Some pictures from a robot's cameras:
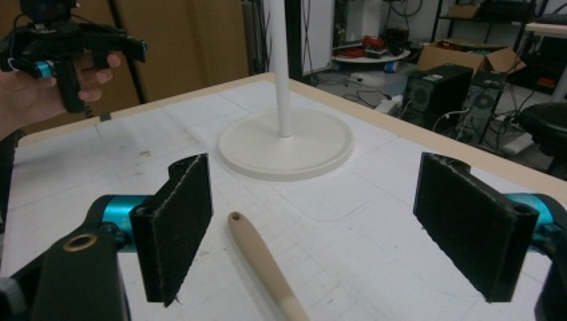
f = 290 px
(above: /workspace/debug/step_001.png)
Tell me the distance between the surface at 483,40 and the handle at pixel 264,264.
about 3.37 meters
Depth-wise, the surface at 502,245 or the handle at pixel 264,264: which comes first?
the surface at 502,245
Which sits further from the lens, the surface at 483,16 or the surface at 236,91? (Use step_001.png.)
the surface at 483,16
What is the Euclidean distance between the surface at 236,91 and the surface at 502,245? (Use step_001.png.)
about 0.65 meters
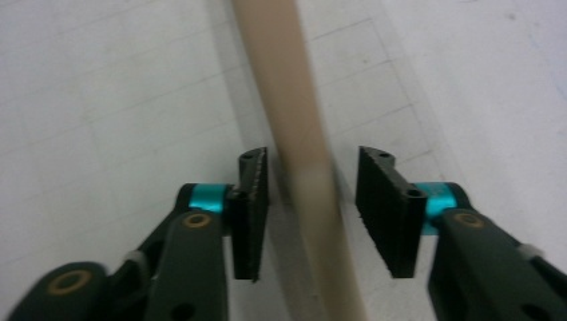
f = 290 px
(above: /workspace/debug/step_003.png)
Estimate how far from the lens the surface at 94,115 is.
about 0.11 meters
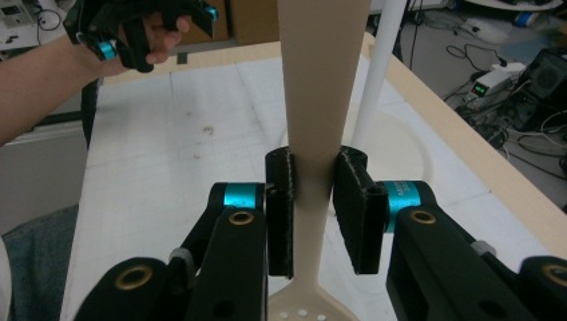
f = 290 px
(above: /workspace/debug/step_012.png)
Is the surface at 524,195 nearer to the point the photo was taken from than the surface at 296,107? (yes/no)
no
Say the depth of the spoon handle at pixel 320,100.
about 0.08 meters
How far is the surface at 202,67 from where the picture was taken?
about 0.59 meters
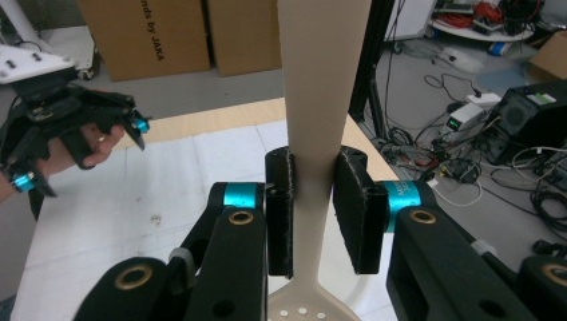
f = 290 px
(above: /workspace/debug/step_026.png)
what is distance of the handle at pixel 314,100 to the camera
about 0.08 meters
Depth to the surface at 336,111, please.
about 0.08 meters
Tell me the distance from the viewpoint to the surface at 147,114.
about 1.65 meters
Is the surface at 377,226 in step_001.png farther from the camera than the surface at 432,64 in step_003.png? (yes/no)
yes
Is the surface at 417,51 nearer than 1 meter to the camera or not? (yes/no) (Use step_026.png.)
no
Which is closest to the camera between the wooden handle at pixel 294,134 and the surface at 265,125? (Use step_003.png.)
the wooden handle at pixel 294,134
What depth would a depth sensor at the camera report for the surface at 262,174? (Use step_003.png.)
about 0.08 meters
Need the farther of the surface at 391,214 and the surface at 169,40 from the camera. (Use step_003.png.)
the surface at 169,40
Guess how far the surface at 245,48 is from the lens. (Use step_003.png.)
about 0.12 meters
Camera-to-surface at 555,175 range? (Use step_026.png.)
about 1.34 meters
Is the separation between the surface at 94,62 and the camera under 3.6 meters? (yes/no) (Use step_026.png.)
yes
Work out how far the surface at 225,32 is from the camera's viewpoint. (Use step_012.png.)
about 1.92 meters
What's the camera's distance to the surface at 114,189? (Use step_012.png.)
about 0.37 meters
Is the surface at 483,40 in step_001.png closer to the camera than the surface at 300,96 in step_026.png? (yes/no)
no
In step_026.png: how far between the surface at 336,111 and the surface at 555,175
about 1.78 meters
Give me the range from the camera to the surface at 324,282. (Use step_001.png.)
about 0.25 meters
